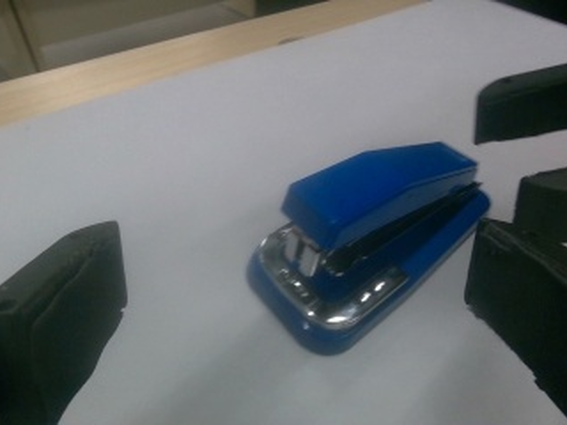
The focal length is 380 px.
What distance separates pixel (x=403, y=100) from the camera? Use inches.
11.5 inches
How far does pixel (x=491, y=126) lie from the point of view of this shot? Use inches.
5.6 inches
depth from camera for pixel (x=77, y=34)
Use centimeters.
121.5 centimeters
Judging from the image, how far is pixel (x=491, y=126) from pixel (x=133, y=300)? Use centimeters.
15.5 centimeters
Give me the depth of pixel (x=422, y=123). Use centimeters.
27.4 centimeters
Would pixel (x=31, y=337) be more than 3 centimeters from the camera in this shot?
Yes
